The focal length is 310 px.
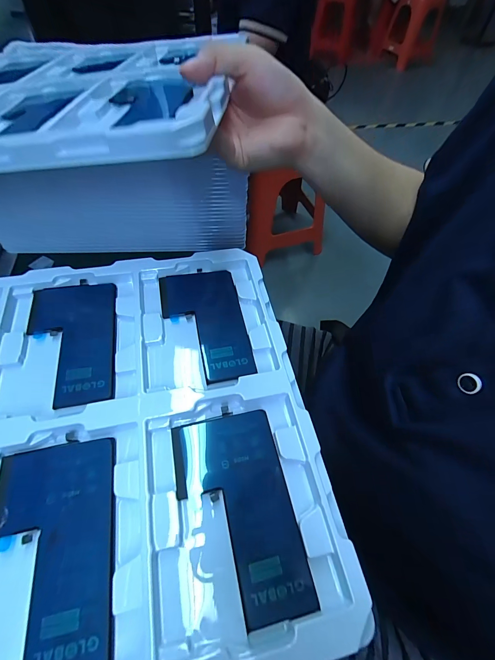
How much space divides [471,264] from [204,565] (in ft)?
0.776

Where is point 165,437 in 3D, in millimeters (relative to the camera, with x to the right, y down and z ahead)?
(-54, 71, 206)

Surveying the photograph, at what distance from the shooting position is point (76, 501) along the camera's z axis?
180 millimetres

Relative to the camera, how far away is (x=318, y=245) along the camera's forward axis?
1.379 meters

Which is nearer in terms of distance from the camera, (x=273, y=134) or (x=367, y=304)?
(x=273, y=134)

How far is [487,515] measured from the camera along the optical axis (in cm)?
16.5

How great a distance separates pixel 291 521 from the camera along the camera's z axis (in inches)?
7.12

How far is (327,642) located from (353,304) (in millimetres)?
1391

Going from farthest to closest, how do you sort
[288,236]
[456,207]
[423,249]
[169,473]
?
[288,236], [423,249], [456,207], [169,473]

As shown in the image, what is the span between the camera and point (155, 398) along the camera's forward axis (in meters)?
0.211

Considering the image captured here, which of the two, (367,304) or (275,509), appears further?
(367,304)

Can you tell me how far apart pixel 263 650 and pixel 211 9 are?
137.1 centimetres

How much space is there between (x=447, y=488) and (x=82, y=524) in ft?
0.700

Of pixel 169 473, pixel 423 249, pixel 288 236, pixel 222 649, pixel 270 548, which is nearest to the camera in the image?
pixel 222 649

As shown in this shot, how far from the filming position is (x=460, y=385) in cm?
18.0

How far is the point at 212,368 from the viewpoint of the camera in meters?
0.233

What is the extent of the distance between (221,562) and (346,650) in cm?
6.9

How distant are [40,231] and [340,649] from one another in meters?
0.478

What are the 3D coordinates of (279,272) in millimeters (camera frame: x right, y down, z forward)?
(147, -261, 1421)

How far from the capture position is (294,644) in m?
0.148

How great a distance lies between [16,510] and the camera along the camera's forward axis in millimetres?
176

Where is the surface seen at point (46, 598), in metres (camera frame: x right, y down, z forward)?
(-0.101, 0.135, 0.156)

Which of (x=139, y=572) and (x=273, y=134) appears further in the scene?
(x=273, y=134)
